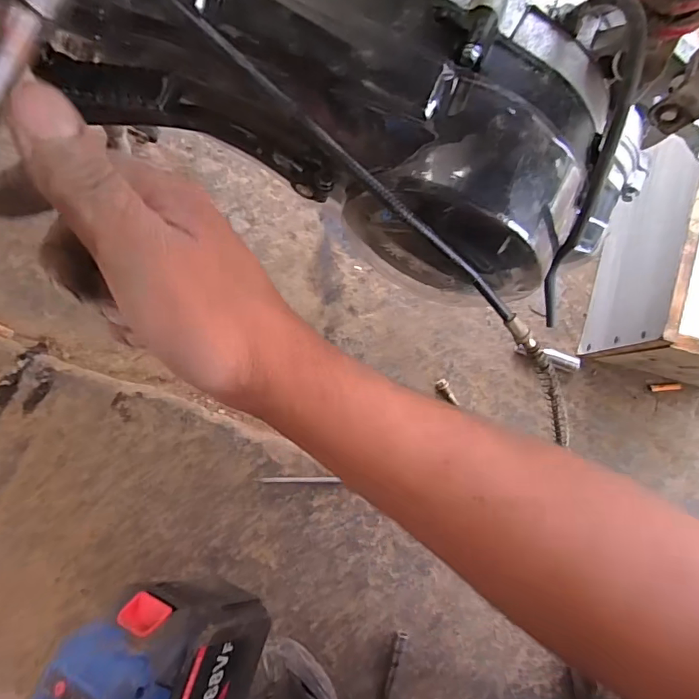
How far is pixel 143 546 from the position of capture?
0.524 m

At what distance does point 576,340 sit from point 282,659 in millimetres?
506

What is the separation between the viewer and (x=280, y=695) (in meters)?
0.453

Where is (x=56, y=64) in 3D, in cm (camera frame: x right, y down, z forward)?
(-15.9, -15.4, 28.6)

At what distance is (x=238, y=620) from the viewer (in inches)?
12.16

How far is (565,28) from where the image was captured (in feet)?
0.895

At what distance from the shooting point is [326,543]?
521mm

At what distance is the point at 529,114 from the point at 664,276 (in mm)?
280

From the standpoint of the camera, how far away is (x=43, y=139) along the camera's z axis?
0.537ft

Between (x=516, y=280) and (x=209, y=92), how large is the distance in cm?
21.1

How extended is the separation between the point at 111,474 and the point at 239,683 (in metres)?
0.302

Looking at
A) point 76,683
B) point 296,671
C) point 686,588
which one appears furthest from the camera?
point 296,671

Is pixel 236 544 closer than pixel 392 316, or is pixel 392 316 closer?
pixel 236 544

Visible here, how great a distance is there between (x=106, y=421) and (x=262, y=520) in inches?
8.23

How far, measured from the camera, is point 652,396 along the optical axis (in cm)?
57.2

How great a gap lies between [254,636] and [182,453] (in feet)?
0.852

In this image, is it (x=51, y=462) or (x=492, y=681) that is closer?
(x=492, y=681)

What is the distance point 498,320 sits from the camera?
575 millimetres

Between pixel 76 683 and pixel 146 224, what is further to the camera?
pixel 76 683

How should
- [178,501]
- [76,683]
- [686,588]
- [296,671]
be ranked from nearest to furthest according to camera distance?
1. [686,588]
2. [76,683]
3. [296,671]
4. [178,501]

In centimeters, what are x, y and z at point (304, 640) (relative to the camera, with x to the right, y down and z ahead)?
(-4.9, 32.8, 50.1)

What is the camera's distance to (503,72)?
0.856 feet

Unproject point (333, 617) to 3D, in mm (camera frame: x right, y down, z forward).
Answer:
(-17, 306, 507)
